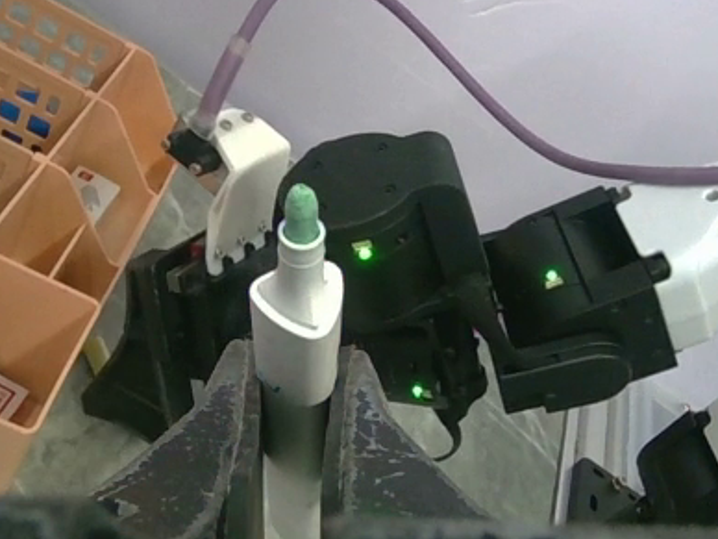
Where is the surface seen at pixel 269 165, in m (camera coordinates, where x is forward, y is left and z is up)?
(0.374, 0.042, 0.048)

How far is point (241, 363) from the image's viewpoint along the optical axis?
0.123 meters

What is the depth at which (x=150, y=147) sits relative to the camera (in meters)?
0.595

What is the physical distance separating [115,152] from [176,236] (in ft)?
0.296

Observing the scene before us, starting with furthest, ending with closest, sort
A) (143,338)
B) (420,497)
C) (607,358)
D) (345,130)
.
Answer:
1. (345,130)
2. (143,338)
3. (607,358)
4. (420,497)

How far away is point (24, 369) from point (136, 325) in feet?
0.268

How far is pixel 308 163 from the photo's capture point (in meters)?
0.318

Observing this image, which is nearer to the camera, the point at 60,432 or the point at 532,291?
the point at 532,291

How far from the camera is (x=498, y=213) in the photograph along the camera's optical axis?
30.23 inches

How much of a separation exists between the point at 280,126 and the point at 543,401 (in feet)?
1.716

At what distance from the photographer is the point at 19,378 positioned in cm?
41.2

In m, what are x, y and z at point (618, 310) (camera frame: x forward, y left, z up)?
(0.317, -0.102, -0.016)

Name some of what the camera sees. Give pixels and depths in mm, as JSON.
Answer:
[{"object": "pen", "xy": [298, 317], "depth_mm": 106}]

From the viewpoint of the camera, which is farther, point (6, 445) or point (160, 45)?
point (160, 45)

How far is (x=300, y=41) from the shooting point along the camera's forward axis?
29.34 inches

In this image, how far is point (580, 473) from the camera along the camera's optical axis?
61.9cm

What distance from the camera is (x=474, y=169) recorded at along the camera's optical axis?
0.754 metres

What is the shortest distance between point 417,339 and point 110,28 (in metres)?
0.599
